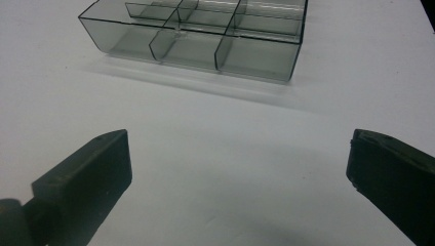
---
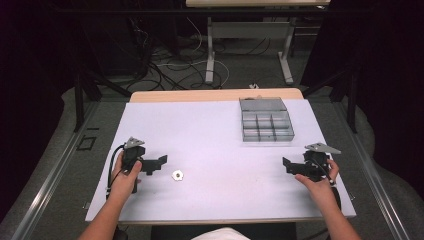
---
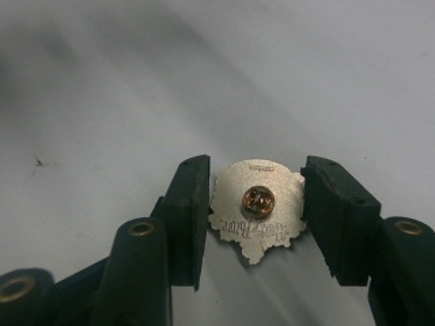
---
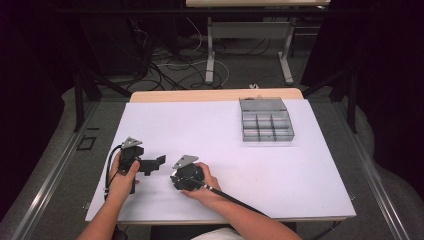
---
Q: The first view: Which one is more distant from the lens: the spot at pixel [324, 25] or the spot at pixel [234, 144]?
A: spot at pixel [324, 25]
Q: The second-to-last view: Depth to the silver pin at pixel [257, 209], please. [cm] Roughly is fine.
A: 9
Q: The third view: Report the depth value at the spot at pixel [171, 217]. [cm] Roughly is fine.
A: 7
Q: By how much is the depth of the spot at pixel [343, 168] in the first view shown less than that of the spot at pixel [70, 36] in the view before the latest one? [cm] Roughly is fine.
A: 2
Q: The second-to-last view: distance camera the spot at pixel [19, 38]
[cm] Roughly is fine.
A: 17
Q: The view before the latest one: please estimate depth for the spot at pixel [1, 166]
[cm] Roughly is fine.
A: 12
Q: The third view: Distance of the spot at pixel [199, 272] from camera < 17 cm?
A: yes
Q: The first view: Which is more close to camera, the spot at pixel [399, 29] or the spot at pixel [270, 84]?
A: spot at pixel [270, 84]
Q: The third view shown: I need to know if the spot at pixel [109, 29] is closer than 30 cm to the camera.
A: yes
